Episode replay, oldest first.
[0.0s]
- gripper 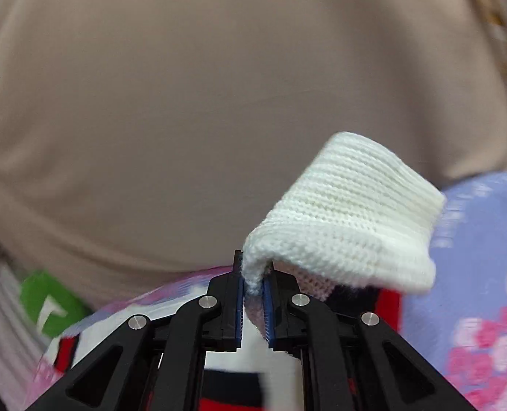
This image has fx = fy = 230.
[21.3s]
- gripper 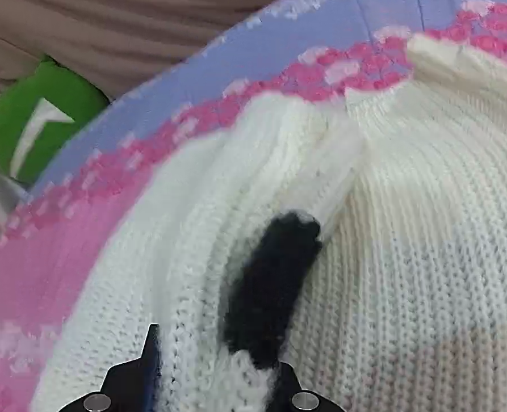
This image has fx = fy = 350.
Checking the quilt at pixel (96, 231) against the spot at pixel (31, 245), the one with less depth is the quilt at pixel (96, 231).
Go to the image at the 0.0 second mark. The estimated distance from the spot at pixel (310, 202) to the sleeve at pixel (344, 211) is 18 mm.
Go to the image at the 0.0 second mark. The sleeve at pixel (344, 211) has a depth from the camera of 107 mm.
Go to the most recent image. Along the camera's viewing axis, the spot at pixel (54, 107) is 728 mm out.
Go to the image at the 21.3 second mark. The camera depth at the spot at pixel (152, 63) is 700 mm.
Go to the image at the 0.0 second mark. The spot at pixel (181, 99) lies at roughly 208 mm from the camera.
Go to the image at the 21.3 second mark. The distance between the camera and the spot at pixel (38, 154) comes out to 763 mm.
